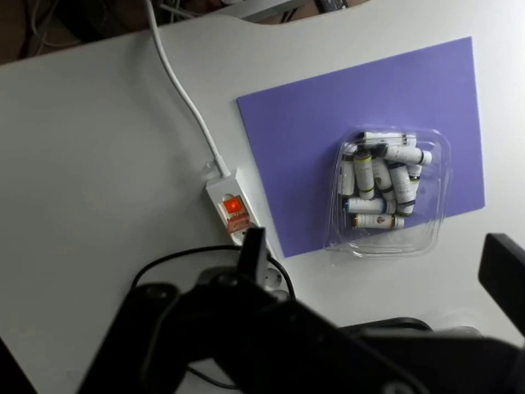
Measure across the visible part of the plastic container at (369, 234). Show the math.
Real span ≈ 18.1 cm
Opposite edges: (329, 187), (447, 197)
Span in pixels = √((447 − 329)² + (197 − 187)²) = 118 px
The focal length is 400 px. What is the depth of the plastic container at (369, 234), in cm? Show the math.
Distance from the camera = focal length × real span ÷ span in pixels = 400 × 18.1 ÷ 118 = 61.4 cm
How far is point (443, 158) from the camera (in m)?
0.595
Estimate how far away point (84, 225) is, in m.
0.586
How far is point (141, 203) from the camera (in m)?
0.582
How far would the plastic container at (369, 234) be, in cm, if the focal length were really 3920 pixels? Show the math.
Distance from the camera = focal length × real span ÷ span in pixels = 3920 × 18.1 ÷ 118 = 601.3 cm
